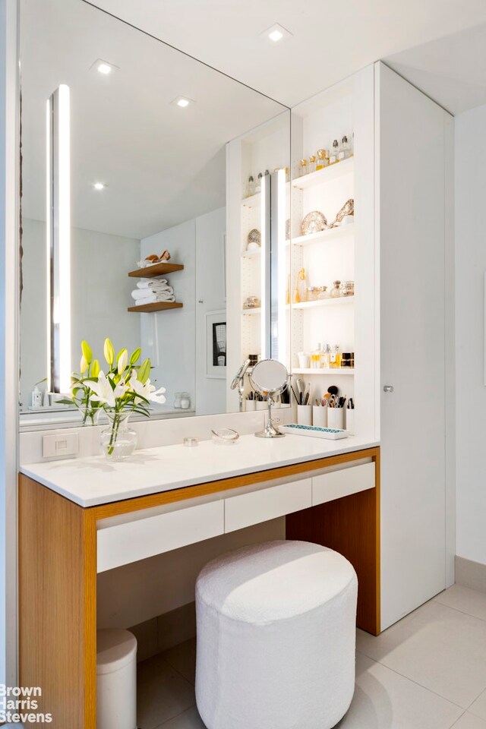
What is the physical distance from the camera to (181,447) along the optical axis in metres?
1.92

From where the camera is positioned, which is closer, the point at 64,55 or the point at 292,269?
the point at 64,55

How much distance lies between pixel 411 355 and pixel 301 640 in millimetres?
1404

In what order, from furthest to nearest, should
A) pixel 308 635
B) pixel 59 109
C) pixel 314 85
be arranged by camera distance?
1. pixel 314 85
2. pixel 59 109
3. pixel 308 635

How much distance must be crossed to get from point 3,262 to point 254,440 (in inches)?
47.6

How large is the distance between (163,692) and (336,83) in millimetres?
2705

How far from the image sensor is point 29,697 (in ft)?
4.94

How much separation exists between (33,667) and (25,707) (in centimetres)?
17

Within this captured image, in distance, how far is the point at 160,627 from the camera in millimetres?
1992

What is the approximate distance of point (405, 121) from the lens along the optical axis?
224 cm

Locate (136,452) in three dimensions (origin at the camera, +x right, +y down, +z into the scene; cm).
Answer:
(-41, 34, 180)

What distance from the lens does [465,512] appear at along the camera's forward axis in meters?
2.55

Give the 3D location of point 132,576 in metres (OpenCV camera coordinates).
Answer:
(-0.45, 0.87, 1.92)

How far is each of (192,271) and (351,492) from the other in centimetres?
118

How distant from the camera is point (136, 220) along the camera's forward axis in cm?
193

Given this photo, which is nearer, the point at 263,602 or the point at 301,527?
the point at 263,602

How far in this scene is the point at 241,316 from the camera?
235 cm

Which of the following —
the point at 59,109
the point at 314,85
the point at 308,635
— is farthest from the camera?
the point at 314,85

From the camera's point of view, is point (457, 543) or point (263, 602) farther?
point (457, 543)

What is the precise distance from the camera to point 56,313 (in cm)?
170

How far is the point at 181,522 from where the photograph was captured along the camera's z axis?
1372mm

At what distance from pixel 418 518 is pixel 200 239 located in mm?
1699

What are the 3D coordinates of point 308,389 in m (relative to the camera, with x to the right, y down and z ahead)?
(0.35, 0.14, 2.54)
